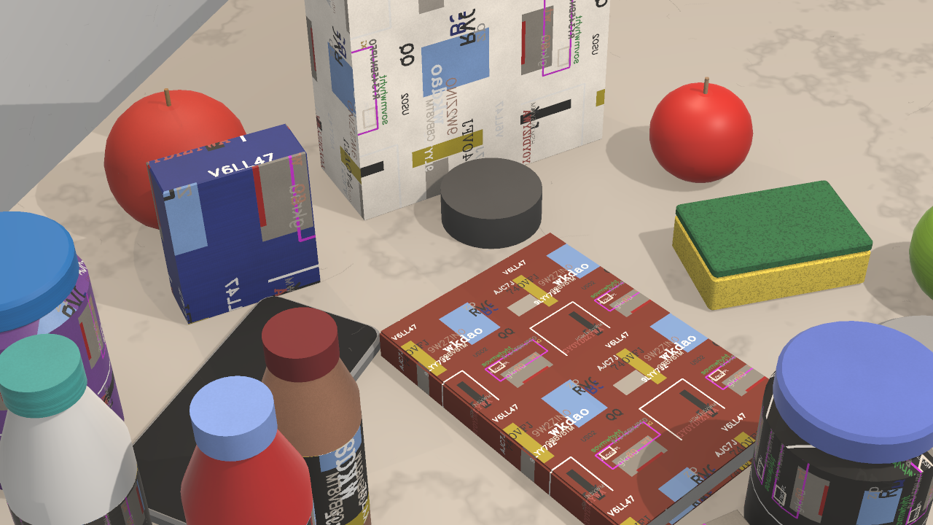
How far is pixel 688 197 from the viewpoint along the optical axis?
2.669 ft

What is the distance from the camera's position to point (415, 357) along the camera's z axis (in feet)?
2.260

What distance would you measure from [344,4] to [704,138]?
220 millimetres

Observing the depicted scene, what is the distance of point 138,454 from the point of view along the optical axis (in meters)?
0.653

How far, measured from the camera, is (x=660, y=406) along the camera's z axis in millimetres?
661

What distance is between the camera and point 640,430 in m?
0.649

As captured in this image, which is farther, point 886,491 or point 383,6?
point 383,6

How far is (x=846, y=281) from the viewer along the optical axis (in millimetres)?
746

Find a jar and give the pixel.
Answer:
[845, 431]

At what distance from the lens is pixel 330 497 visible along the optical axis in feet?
1.913

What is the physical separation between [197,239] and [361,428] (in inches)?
6.85

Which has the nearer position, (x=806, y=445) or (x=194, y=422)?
(x=194, y=422)

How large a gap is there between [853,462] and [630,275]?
234 millimetres

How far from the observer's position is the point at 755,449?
1.954 feet

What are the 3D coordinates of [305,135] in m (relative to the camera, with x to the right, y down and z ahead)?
(-0.101, -0.079, 0.867)

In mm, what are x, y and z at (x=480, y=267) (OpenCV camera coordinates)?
(8, 3, 767)

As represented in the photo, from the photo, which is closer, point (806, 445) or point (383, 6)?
point (806, 445)

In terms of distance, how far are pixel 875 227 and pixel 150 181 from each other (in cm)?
40.3
